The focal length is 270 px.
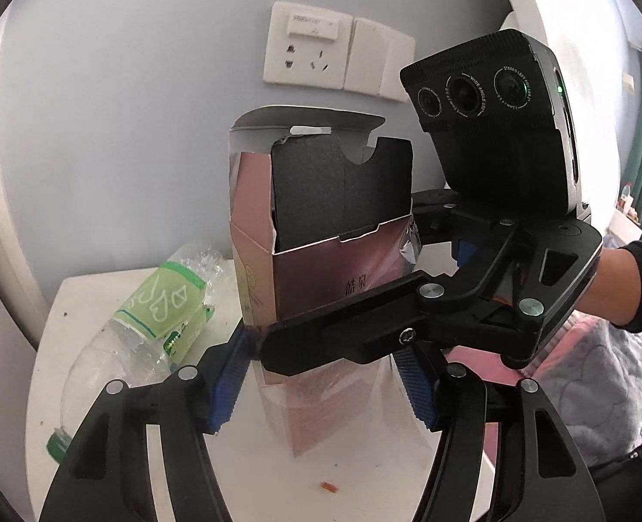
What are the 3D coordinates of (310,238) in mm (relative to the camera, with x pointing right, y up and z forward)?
(-3, 6, 75)

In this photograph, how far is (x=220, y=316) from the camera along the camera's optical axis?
0.232 metres

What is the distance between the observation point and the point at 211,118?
0.224 meters

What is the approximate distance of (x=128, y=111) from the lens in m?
0.180

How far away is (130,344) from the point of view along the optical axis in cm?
13.3

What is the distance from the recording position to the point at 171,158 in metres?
0.228

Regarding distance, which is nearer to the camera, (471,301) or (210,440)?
(471,301)

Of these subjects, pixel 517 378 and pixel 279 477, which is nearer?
pixel 279 477

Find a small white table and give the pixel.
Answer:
[85,301]

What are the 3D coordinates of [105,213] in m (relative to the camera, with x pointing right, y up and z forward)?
(-0.237, 0.051, 0.219)

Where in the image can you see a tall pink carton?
(324, 275)

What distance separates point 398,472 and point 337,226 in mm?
176

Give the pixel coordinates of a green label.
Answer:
(150, 318)

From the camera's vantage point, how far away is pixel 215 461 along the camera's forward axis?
0.412ft

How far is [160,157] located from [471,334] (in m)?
0.289

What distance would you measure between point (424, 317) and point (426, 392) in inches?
1.00

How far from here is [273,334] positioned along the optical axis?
0.076 meters

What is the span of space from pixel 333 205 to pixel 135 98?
0.253 metres

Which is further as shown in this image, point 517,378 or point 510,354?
point 517,378

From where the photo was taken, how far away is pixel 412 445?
0.156m
